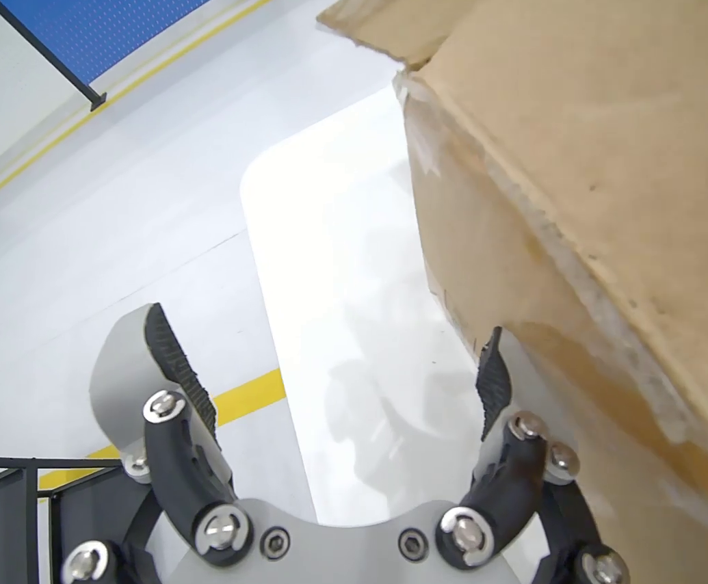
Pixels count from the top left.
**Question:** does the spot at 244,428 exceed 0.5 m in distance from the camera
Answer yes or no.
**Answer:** Yes.

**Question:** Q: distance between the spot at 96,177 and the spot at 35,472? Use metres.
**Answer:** ~1.70 m.

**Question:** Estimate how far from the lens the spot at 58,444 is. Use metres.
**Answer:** ~1.08 m.

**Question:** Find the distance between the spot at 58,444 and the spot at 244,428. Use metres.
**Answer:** ~0.79 m.

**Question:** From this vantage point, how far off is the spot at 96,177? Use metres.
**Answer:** ~1.80 m.

